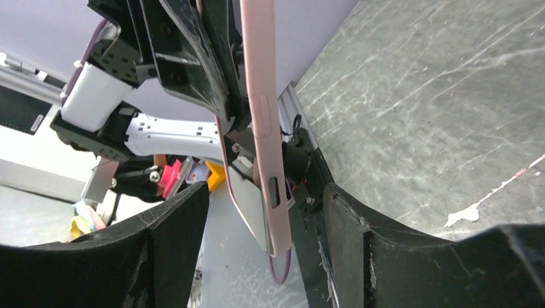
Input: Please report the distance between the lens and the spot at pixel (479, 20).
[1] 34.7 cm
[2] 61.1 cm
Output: [1] 34.7 cm
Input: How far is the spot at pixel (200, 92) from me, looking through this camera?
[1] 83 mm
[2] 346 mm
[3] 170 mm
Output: [3] 170 mm
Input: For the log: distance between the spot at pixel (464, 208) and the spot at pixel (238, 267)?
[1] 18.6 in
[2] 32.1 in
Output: [1] 18.6 in
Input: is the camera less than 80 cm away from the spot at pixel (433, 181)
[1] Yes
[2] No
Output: [1] Yes
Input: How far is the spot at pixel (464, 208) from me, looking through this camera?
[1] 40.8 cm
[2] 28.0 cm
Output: [2] 28.0 cm
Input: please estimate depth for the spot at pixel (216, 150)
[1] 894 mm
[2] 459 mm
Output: [2] 459 mm
